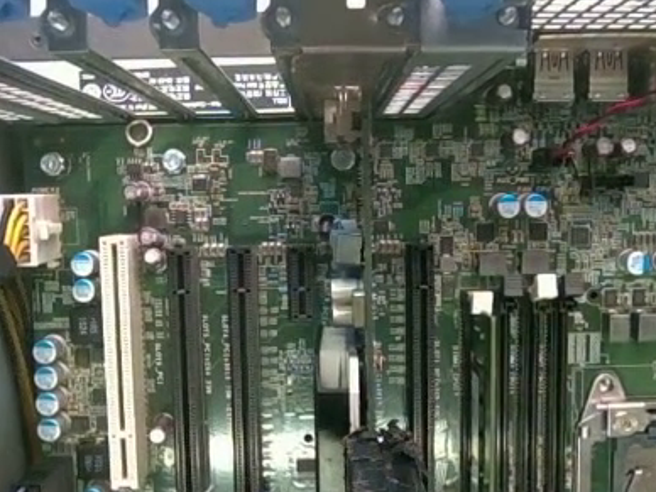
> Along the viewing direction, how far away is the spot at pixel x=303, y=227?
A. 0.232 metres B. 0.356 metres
A
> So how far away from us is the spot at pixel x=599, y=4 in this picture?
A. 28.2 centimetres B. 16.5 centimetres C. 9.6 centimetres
B
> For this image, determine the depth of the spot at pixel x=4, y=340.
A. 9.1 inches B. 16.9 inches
A
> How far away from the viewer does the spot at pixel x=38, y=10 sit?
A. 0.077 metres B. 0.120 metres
B
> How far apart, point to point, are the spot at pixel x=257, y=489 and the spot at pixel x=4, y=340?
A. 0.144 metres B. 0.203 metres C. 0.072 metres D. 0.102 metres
D
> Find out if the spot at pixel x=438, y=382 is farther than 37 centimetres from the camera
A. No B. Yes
A
